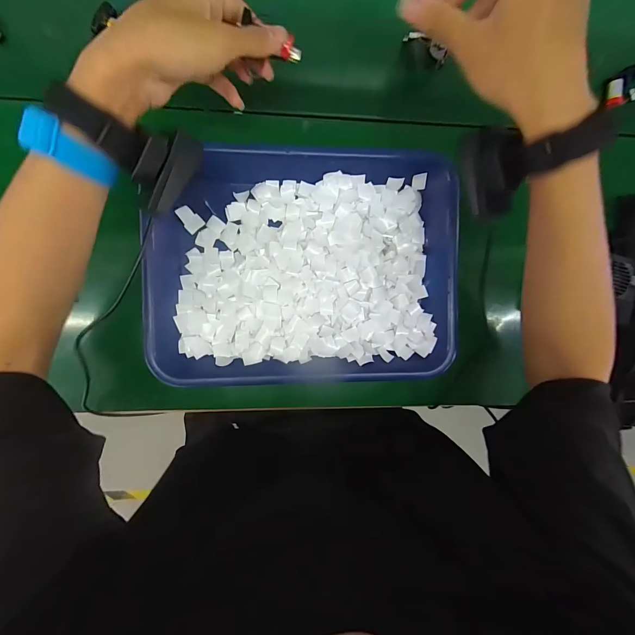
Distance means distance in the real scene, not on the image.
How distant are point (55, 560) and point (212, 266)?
0.263 meters

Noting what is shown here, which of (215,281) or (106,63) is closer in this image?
(106,63)

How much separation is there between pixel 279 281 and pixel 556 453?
0.290 metres

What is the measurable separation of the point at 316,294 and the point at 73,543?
28.0 centimetres

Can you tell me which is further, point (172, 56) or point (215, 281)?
point (215, 281)

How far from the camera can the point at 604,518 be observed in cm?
20.3

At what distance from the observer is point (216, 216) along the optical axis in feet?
1.133

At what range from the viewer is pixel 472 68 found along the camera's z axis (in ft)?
0.697

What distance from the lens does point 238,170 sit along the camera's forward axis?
13.49 inches

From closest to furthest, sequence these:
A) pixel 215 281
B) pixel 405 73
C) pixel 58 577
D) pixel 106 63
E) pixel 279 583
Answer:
pixel 58 577
pixel 106 63
pixel 279 583
pixel 215 281
pixel 405 73

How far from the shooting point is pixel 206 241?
346mm

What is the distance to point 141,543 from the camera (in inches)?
9.44

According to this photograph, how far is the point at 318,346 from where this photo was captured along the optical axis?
350 millimetres

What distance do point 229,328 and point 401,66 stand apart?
402 mm

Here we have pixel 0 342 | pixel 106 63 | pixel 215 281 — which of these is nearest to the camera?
pixel 106 63

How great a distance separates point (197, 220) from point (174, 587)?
337mm

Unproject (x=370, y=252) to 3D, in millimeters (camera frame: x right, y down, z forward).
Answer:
(61, -75, 351)

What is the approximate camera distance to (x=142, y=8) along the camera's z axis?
204mm

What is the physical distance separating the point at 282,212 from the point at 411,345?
21.8 cm

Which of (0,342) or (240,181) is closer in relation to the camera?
(0,342)

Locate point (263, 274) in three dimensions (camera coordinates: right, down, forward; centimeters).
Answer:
(-6.1, -4.8, 34.5)

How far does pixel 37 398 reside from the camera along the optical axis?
23.5 centimetres

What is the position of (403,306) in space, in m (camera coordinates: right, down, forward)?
(0.102, -0.013, 0.365)
